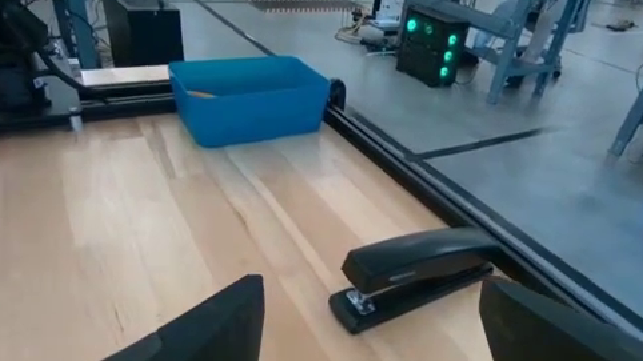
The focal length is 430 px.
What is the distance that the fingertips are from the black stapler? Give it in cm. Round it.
Approximately 22 centimeters.
